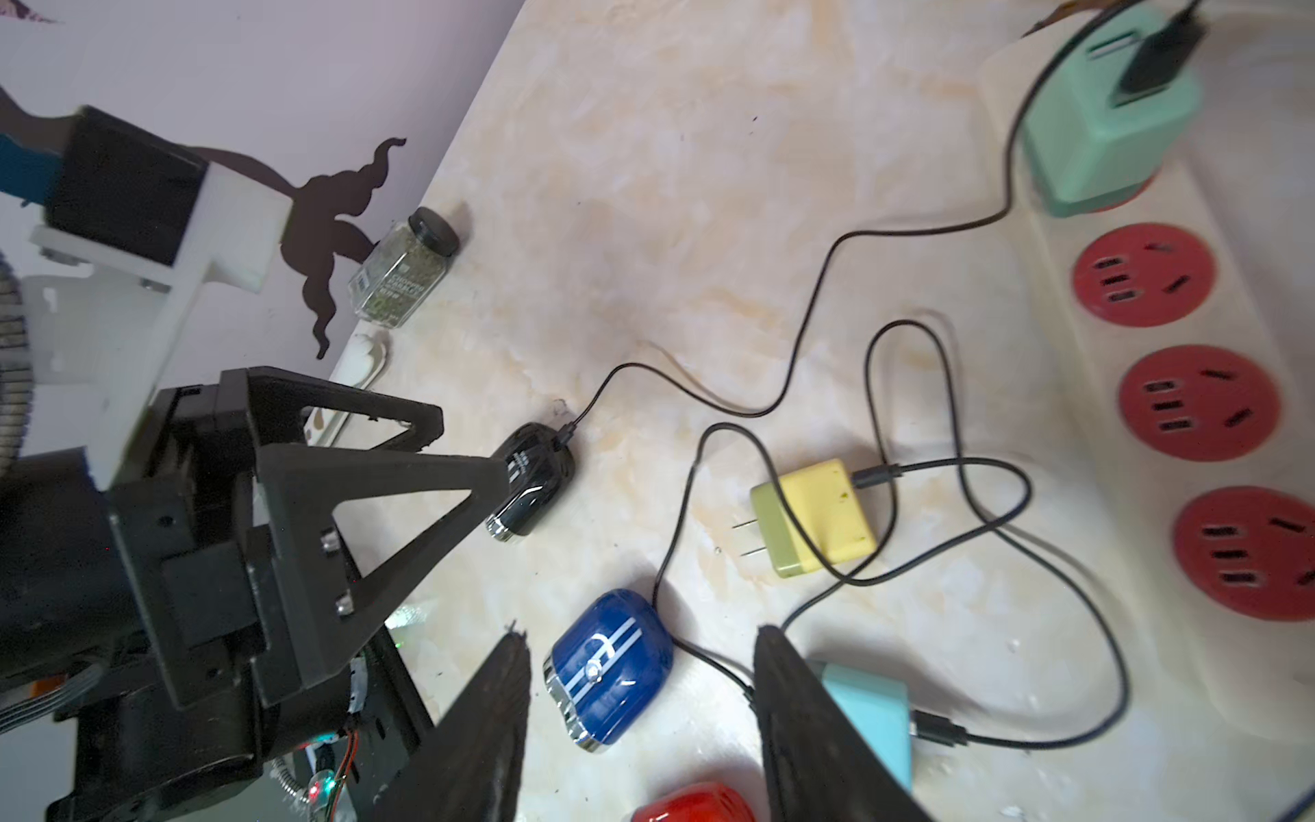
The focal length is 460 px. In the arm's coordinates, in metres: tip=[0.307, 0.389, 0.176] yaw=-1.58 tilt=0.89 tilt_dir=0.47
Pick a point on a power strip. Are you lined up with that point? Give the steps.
Power strip: at (1180, 429)
Going straight down, the gripper lands at: (805, 596)
Error right in the picture ≈ 0.134 m
Error up in the picture ≈ 0.058 m
Picture right, in the arm's axes = (cos(yaw), sin(yaw)) = (cos(-1.58), sin(-1.58)) = (-0.009, -1.000)
Picture up, in the arm's axes = (-sin(yaw), cos(yaw)) = (1.000, -0.009)
Move = error right × picture right + error up × picture up = 0.134 × (-0.009, -1.000) + 0.058 × (1.000, -0.009) = (0.057, -0.135) m
Goal = tip + move = (0.307, 0.389) + (0.057, -0.135) = (0.364, 0.254) m
Distance to move = √(0.057² + (-0.135)²) = 0.147 m
Lined up (within 0.02 m)? 0.147 ≥ 0.02, so no
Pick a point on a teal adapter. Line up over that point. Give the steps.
Teal adapter: at (1098, 135)
Going straight down, the gripper lands at: (805, 596)
Error right in the picture ≈ 0.118 m
Error up in the picture ≈ 0.136 m
Picture right, in the arm's axes = (cos(yaw), sin(yaw)) = (cos(-1.58), sin(-1.58)) = (-0.009, -1.000)
Picture up, in the arm's axes = (-sin(yaw), cos(yaw)) = (1.000, -0.009)
Move = error right × picture right + error up × picture up = 0.118 × (-0.009, -1.000) + 0.136 × (1.000, -0.009) = (0.135, -0.119) m
Goal = tip + move = (0.307, 0.389) + (0.135, -0.119) = (0.442, 0.270) m
Distance to move = √(0.135² + (-0.119)²) = 0.180 m
Lined up before moving (within 0.02 m)? 0.180 ≥ 0.02, so no
